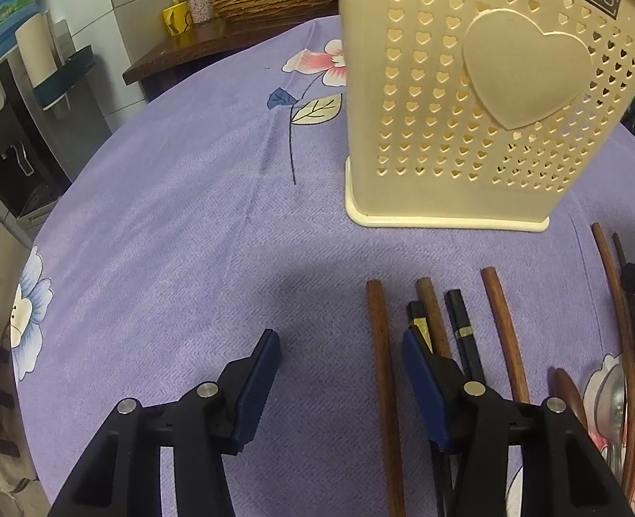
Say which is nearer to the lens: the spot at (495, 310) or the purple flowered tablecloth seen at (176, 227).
the spot at (495, 310)

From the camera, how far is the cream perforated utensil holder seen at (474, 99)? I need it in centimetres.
8.2cm

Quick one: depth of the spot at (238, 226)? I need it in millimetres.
161mm

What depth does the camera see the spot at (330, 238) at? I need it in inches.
5.9in

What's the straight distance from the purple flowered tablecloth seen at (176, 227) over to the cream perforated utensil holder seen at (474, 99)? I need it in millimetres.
171mm

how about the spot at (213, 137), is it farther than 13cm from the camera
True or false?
true

